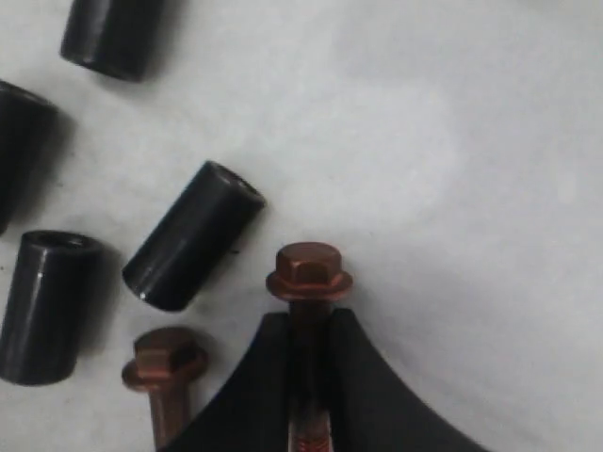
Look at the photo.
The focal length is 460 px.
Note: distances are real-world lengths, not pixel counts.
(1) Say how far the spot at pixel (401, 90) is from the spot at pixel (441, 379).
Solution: I'd say 0.080 m.
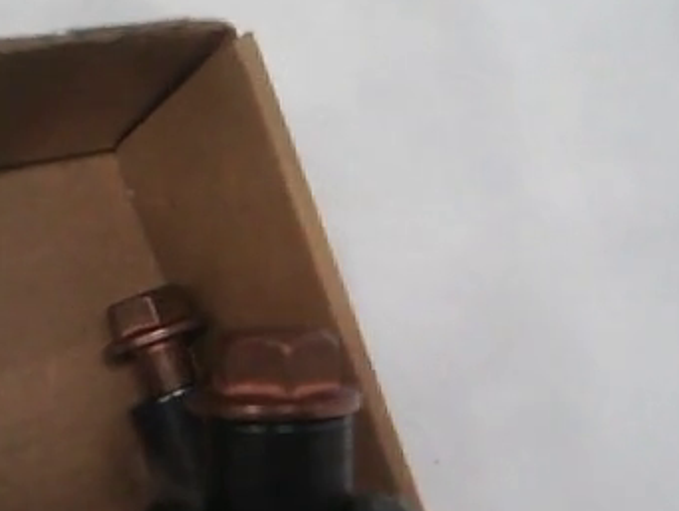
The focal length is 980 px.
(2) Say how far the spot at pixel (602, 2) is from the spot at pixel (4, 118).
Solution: I'd say 0.189 m.
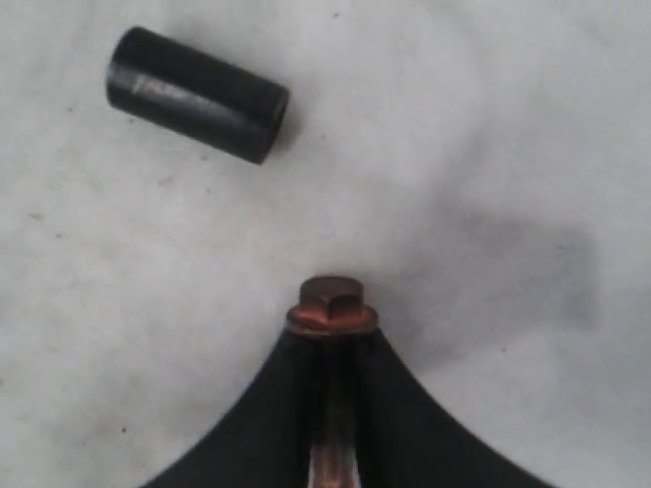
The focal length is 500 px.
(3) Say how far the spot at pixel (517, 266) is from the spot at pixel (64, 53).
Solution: I'd say 0.111 m.
